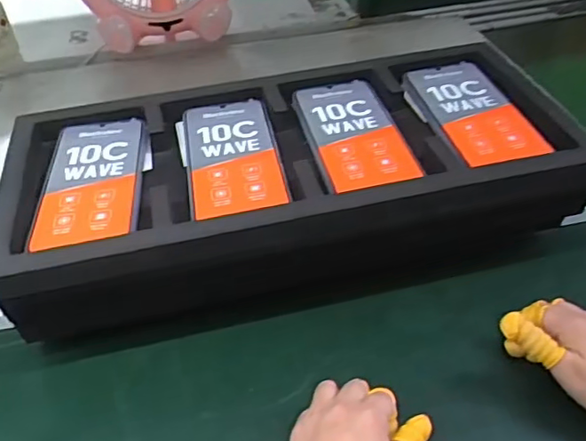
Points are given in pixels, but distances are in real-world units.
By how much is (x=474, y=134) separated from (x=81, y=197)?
1.092 ft

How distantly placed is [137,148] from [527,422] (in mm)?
388

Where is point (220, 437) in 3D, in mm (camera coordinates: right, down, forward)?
(-54, 161, 431)

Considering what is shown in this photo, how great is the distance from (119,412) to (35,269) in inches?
5.18

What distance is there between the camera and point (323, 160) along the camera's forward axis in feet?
1.62

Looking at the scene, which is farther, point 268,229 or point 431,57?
point 431,57

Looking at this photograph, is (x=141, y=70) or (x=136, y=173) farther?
(x=141, y=70)

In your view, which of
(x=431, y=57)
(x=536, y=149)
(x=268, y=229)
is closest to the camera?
(x=268, y=229)

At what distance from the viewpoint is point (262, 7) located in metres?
0.96

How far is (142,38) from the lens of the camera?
0.88m

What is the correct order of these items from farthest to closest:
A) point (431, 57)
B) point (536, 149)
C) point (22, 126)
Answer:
point (431, 57) > point (22, 126) > point (536, 149)

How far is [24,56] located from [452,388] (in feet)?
2.63

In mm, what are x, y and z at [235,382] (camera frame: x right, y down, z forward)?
(-46, 130, 467)

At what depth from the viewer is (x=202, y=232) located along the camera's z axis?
1.347ft

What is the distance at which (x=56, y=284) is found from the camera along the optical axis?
407 mm

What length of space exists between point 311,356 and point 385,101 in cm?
24.9

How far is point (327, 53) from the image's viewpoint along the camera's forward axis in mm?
806

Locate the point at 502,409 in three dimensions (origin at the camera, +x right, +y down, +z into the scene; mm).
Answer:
(159, 143, 440)

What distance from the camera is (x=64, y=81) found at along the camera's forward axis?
2.674ft

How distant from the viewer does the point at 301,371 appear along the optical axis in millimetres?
473

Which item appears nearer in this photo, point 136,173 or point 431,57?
point 136,173

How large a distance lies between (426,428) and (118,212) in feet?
0.91

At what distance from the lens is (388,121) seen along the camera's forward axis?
0.53 meters
